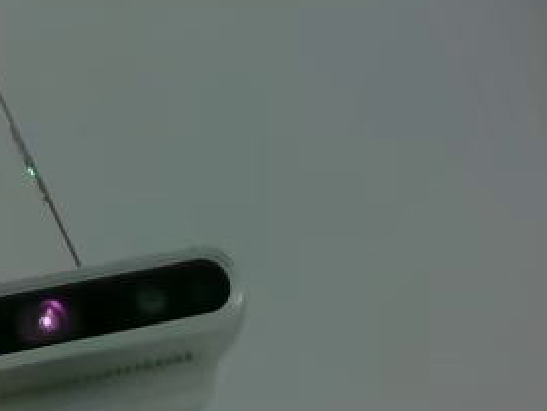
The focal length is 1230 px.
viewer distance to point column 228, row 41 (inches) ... 28
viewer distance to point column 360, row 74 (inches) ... 29
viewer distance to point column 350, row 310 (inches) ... 29
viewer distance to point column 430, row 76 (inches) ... 29
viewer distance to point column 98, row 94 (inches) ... 28
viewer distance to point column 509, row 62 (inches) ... 30
